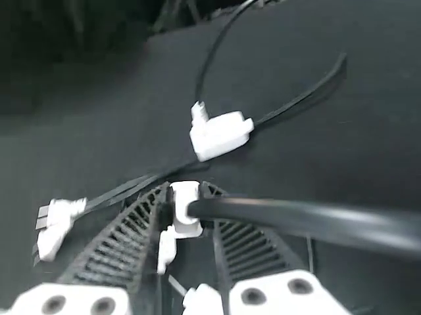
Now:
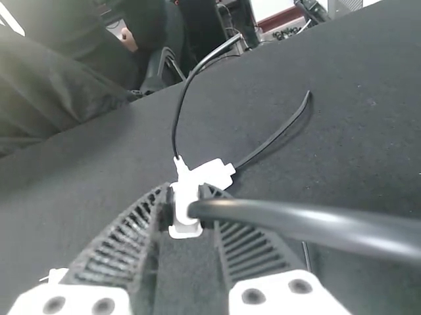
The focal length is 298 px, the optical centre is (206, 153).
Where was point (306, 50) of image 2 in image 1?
[348, 9]
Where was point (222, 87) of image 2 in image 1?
[249, 36]
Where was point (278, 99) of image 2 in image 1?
[309, 58]
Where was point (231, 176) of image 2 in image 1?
[249, 133]
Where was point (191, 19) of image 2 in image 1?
out of view
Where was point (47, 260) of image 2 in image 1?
[48, 187]
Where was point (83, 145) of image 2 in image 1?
[91, 75]
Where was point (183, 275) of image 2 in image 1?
hidden
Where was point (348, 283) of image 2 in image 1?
[354, 253]
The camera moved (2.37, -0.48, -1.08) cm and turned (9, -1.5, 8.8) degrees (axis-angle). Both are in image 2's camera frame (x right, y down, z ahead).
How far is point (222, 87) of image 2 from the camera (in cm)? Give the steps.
Same point in image 1: (249, 36)
Lens distortion: small
Without the rotation = (249, 36) rotated by (-9, 1.5, -8.8) degrees = (241, 81)
Shift in x = 241 − 222 = 19 px
Pixels from centre = 241 − 206 = 35 px
Depth = (focal length × move right − pixels from centre × move ahead) / shift = (298 × 2.37 − 35 × (-1.08)) / 19 = (706.26 − (-37.8)) / 19 = 744.06 / 19 = 39.2 cm
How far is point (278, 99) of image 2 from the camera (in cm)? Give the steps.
Same point in image 1: (309, 58)
Lens distortion: small
Without the rotation = (309, 58) rotated by (-9, 1.5, -8.8) degrees = (302, 92)
Shift in x = 302 − 278 = 24 px
Pixels from centre = 302 − 206 = 96 px
Depth = (focal length × move right − pixels from centre × move ahead) / shift = (298 × 2.37 − 96 × (-1.08)) / 24 = (706.26 − (-103.68)) / 24 = 809.94 / 24 = 33.7 cm
